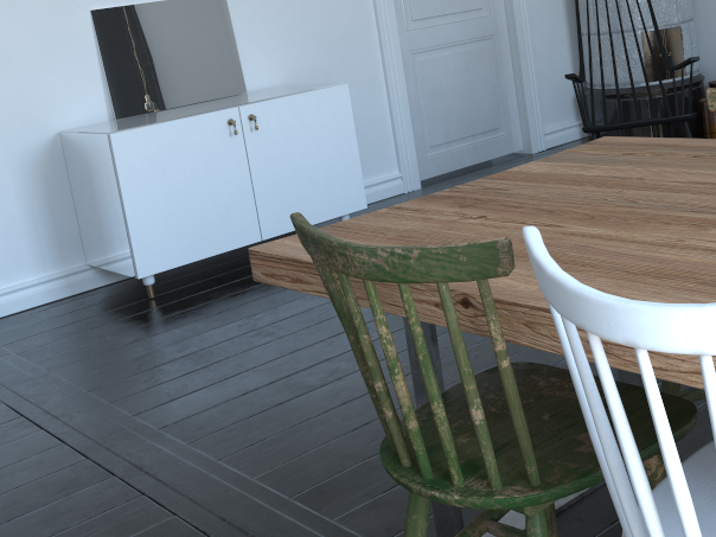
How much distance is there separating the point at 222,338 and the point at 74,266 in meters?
1.29

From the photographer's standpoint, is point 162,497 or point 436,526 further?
point 162,497

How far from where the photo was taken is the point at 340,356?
136 inches

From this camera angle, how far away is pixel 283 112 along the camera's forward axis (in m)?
4.71

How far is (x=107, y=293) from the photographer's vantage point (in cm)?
476

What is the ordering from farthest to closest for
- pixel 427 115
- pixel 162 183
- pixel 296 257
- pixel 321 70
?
pixel 427 115 → pixel 321 70 → pixel 162 183 → pixel 296 257

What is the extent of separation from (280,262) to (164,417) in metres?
1.48

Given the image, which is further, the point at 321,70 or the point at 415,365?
the point at 321,70

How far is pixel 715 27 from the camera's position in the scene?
6334 millimetres

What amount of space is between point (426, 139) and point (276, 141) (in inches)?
60.3

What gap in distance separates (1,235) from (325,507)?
267 cm

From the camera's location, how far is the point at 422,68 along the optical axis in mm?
5939

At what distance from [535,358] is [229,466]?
961 millimetres

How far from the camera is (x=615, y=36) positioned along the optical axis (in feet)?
20.2

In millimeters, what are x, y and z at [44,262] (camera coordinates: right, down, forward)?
(-1385, -33, 4740)

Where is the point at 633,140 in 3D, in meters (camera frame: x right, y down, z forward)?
(0.64, -0.30, 2.37)

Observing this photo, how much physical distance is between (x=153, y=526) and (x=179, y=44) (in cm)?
295

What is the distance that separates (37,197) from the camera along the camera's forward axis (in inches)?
184

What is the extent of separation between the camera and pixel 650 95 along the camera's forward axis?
502 cm

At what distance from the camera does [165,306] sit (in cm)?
439

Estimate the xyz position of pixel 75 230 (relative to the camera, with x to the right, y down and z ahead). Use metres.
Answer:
(-1.27, -0.18, 4.80)

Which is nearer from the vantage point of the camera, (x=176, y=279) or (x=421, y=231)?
(x=421, y=231)

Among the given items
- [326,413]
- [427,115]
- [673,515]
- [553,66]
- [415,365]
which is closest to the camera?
[673,515]
